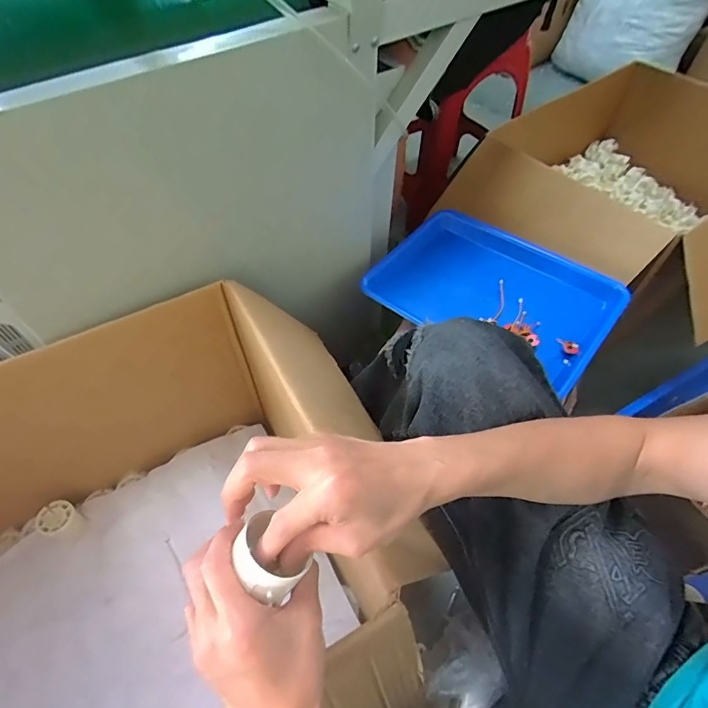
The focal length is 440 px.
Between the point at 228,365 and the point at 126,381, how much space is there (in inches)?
7.25

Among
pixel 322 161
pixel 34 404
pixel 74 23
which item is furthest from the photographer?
pixel 34 404

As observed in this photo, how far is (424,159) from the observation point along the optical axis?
1196 mm

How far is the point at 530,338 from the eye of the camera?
2.090ft

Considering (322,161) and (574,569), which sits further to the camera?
(322,161)

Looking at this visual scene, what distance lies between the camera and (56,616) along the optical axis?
593 mm

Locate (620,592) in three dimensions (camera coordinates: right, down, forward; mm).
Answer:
(228, 206, 377)

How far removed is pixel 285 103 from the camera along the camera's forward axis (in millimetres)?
546

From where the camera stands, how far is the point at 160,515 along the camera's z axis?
685 millimetres

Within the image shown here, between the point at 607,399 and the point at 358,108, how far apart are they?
38.69 inches

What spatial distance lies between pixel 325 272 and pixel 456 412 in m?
0.408

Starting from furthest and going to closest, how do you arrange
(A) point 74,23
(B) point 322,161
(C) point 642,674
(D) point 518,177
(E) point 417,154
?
(E) point 417,154, (D) point 518,177, (B) point 322,161, (A) point 74,23, (C) point 642,674

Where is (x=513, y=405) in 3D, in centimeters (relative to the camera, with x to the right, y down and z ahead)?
(15.2, 5.0, 42.5)

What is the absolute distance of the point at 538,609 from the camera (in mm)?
409

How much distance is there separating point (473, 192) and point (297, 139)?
506 mm

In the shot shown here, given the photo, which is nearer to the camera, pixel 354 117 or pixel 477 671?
pixel 477 671

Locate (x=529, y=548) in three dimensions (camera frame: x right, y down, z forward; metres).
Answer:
(0.162, 0.181, 0.403)

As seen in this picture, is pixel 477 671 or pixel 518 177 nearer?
pixel 477 671

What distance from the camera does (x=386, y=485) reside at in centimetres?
27.2

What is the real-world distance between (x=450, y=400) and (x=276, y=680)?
27.8cm

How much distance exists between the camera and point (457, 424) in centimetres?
43.8

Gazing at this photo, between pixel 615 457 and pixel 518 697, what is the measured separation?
9.58 inches

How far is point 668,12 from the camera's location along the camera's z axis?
1.536m
